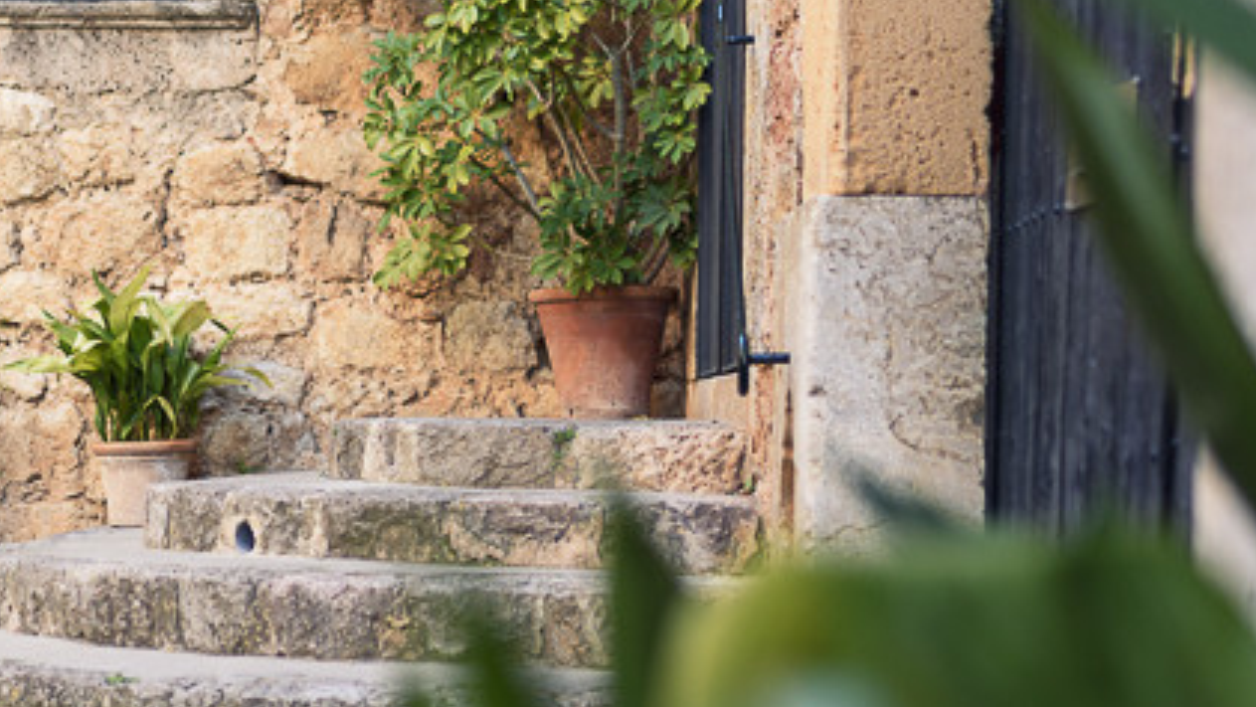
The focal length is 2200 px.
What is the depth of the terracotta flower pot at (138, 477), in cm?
660.2
